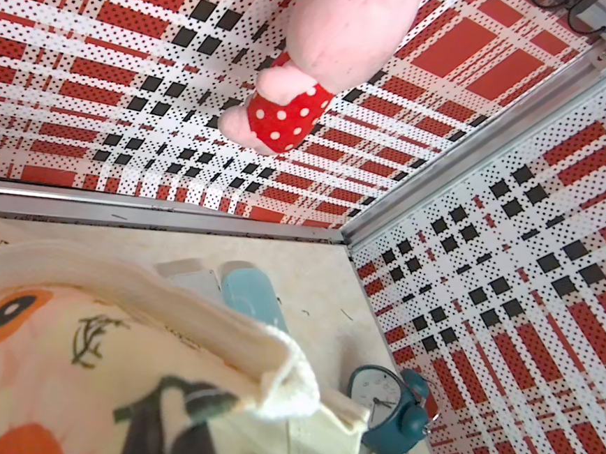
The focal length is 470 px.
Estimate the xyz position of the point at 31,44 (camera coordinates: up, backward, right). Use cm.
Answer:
(15.3, -36.4, -24.1)

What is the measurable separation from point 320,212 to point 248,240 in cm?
17.2

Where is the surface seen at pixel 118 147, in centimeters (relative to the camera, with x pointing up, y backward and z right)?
(9.1, -54.5, -22.7)

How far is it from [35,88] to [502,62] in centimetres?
55.9

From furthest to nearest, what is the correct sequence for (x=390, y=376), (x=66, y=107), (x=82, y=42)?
(x=390, y=376) → (x=66, y=107) → (x=82, y=42)

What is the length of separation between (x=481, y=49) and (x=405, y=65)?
0.299 feet

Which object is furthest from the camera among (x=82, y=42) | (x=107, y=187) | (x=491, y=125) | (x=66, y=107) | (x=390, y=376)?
(x=491, y=125)

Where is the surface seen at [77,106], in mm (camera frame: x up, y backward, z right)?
(121, -457, -240)

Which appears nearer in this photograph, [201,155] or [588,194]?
[201,155]

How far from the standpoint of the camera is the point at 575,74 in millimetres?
717

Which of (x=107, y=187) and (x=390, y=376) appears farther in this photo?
(x=390, y=376)

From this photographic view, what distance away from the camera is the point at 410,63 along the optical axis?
59.3cm

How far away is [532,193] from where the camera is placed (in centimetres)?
77.2

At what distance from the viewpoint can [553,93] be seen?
2.409 ft

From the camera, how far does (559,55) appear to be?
0.69 metres

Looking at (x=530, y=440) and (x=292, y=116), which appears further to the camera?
(x=530, y=440)

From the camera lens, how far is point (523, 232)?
77.7 cm

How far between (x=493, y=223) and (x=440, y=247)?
0.09m

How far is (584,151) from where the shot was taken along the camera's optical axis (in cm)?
73.5

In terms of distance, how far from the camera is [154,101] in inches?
19.51

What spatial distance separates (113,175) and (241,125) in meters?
0.25

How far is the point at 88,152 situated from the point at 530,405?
0.66 meters

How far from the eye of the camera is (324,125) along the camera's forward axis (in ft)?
2.14
